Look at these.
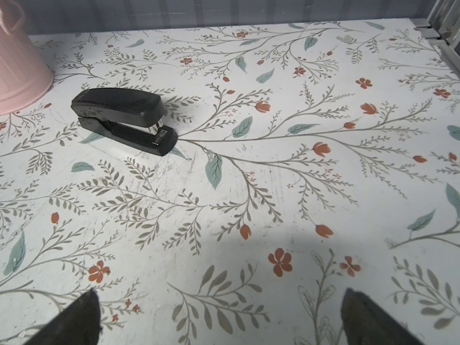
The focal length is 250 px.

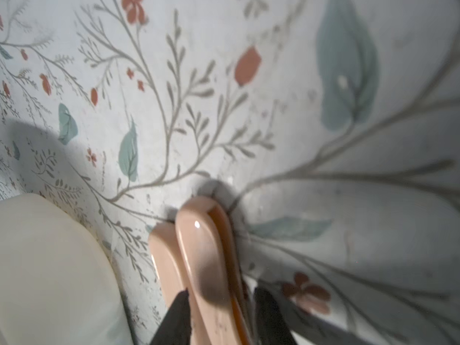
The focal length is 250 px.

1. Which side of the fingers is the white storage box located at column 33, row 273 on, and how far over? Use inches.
4.3 inches left.
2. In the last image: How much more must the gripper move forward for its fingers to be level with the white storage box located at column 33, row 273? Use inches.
1.5 inches.
